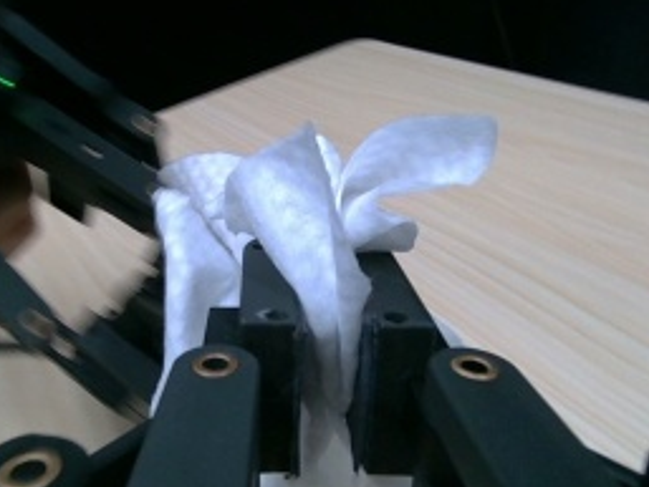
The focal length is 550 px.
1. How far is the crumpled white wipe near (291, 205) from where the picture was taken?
The camera is 9.2 cm from the crumpled white wipe near (291, 205).
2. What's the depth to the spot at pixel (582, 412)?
Roughly 23.0 cm from the viewpoint.
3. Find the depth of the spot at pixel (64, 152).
I'd estimate 14.5 cm.
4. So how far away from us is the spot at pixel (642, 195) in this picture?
Estimated at 34.4 cm.
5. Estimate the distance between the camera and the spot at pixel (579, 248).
31.0 cm from the camera.
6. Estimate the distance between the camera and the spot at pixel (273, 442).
That's 7.8 cm.
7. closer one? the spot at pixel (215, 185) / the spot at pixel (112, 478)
Pretty sure it's the spot at pixel (112, 478).
